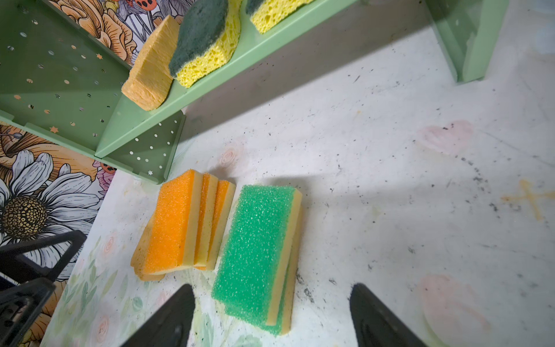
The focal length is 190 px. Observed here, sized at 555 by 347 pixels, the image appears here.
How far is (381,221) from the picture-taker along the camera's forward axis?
0.18 metres

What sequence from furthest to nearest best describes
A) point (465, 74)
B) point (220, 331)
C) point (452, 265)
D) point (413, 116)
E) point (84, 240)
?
point (84, 240) → point (220, 331) → point (413, 116) → point (465, 74) → point (452, 265)

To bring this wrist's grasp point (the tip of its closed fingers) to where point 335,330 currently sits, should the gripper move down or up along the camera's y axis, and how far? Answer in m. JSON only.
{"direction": "down", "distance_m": 0.066}

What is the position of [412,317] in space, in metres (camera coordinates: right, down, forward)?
(0.103, 0.092, 0.142)

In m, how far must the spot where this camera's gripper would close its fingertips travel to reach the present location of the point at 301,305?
0.11

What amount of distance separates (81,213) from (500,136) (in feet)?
3.00

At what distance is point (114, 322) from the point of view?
0.34 meters

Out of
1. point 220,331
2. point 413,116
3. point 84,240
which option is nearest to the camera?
point 413,116

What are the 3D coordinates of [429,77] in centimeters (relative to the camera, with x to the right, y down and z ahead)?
(16.1, -10.2, 20.0)

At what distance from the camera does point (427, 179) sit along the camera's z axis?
169 mm

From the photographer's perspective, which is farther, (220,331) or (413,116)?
(220,331)

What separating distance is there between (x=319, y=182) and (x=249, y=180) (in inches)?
4.25

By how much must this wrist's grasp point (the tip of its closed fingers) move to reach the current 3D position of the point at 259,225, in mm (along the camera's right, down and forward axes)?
(-11, -11, 99)

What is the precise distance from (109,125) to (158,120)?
189 millimetres

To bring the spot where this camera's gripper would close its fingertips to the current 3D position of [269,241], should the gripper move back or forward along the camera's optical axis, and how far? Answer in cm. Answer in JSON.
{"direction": "forward", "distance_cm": 8.7}

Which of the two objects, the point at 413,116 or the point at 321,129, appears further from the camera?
the point at 321,129

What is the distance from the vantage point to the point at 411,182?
0.17 metres

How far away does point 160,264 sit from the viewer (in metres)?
0.22

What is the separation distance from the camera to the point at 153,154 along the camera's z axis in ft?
1.37

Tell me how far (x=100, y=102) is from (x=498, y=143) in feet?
1.80

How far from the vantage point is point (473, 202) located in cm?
14.8

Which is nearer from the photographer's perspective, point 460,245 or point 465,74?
point 460,245

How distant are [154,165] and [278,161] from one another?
0.30m

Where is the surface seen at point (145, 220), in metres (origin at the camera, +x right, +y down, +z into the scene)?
(-0.268, 0.074, 0.413)

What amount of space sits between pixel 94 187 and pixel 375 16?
85.7 cm

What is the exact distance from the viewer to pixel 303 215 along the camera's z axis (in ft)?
0.72

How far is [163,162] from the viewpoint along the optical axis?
436 mm
